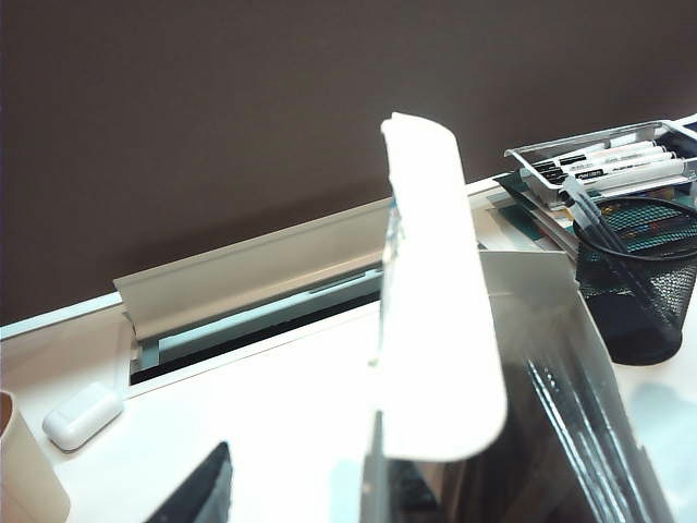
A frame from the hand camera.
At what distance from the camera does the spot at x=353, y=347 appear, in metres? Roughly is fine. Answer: 0.44 metres
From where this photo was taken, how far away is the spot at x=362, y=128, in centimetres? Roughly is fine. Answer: 52 centimetres
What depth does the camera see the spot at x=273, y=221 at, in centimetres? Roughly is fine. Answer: 55 centimetres
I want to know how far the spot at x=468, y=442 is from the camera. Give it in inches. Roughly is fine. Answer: 3 inches
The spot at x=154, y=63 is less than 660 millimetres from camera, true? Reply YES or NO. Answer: YES
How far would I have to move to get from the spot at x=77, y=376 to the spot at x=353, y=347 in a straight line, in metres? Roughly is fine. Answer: 0.26 metres
